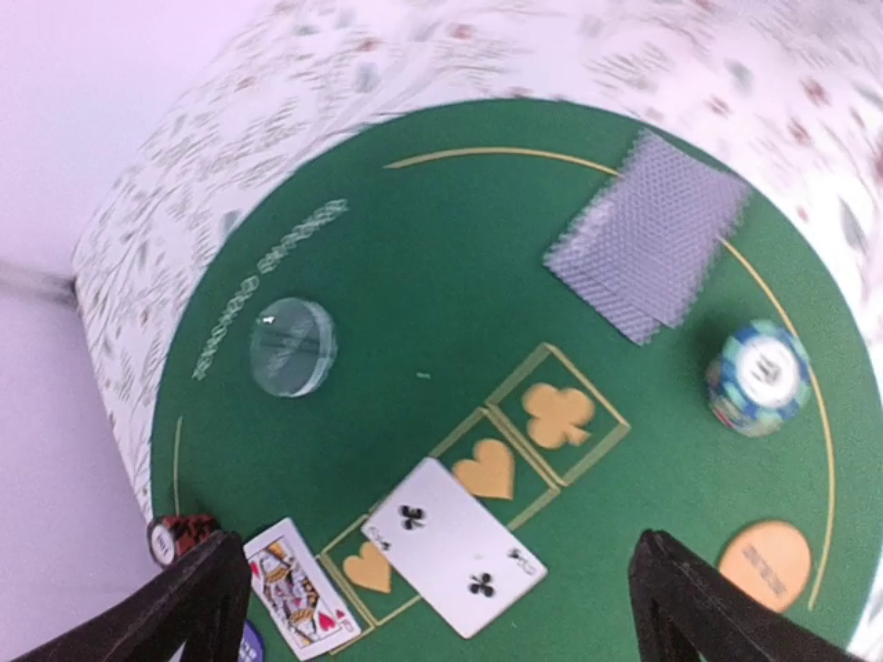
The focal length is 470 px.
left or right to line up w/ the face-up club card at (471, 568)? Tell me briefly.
Going by the photo, right.
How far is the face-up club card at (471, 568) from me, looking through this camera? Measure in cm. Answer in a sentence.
It's roughly 21.9 cm from the lens.
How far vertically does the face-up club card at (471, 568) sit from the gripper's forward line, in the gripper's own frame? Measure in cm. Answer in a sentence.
That's 11.9 cm down, gripper frame.
